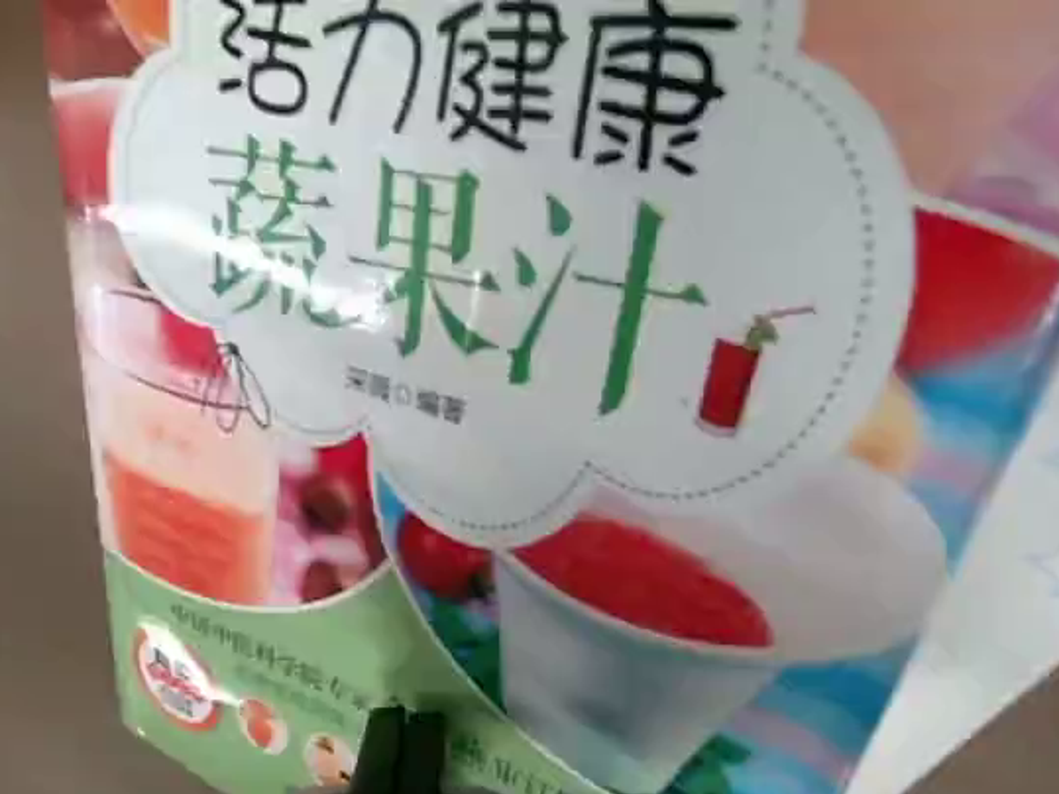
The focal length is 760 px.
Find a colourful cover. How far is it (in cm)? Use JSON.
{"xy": [566, 364], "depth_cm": 11.6}
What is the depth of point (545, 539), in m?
0.127
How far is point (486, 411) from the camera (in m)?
0.124
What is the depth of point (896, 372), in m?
0.097
